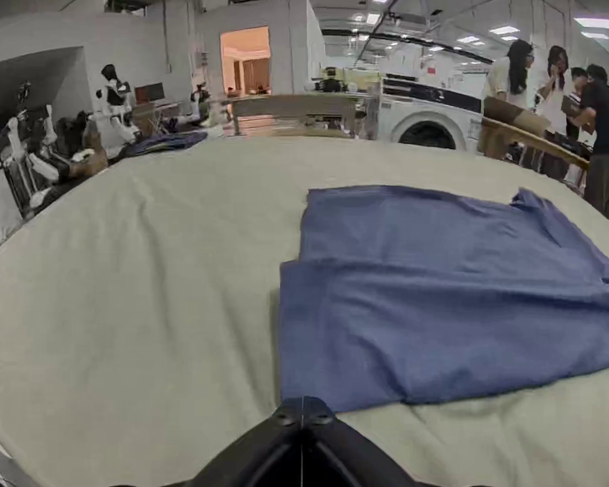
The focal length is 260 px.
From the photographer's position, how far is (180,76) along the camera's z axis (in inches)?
179.72

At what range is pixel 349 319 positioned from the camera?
206mm

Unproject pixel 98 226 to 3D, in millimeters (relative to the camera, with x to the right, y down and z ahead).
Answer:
(-356, -44, 366)

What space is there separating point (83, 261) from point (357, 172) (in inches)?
21.18

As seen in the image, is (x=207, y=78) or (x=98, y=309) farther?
(x=207, y=78)

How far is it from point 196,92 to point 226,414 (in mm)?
3880

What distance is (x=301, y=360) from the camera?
0.18 m

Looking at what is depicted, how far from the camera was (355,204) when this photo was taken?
0.37 metres

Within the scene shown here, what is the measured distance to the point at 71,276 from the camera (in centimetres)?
25.4

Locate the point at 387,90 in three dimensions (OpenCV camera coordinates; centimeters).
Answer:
(42.1, -80.0, 117.8)

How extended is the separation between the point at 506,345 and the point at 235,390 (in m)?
0.23

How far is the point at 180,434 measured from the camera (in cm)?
12.5

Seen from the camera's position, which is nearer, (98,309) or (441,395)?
(441,395)

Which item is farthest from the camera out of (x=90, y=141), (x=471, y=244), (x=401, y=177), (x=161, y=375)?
(x=90, y=141)

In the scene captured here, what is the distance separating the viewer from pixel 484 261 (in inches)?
10.66

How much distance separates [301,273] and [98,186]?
68.5 centimetres

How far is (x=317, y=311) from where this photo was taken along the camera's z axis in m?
0.21

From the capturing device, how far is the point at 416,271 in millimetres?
246

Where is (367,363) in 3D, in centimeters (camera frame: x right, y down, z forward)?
(4.7, 8.7, 17.4)

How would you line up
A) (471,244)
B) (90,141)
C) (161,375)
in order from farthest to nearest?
1. (90,141)
2. (471,244)
3. (161,375)

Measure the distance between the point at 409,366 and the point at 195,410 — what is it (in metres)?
0.16

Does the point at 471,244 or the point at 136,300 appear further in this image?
the point at 471,244

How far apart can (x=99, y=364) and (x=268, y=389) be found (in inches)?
5.96
